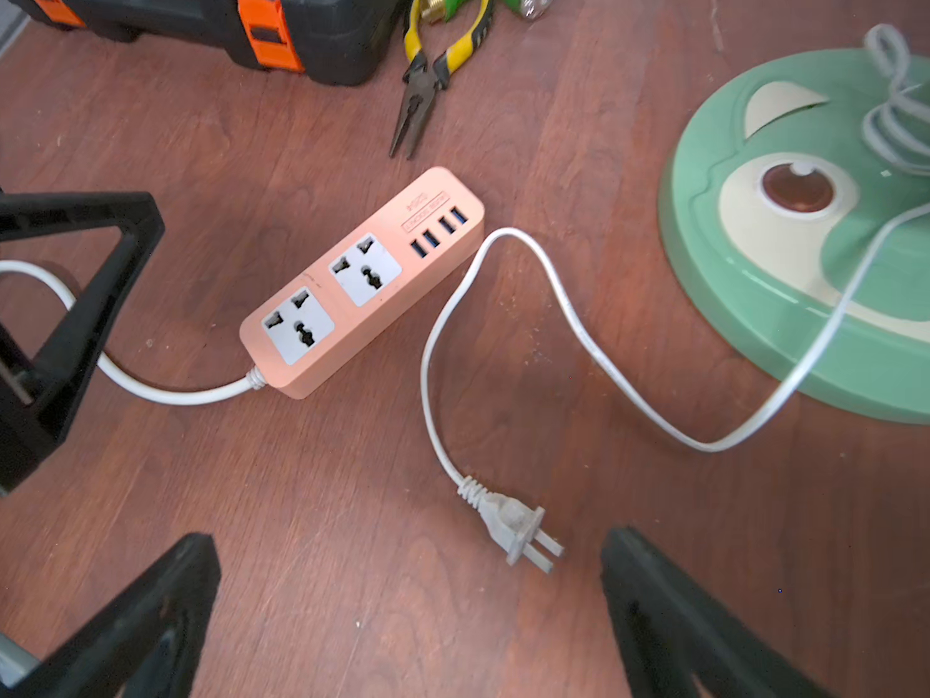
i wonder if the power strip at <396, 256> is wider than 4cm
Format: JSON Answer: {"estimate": true}
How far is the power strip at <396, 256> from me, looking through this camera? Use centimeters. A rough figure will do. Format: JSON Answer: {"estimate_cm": 25}
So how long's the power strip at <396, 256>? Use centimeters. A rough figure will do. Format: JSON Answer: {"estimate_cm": 16}
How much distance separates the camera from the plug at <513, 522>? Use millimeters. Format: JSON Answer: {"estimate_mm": 210}
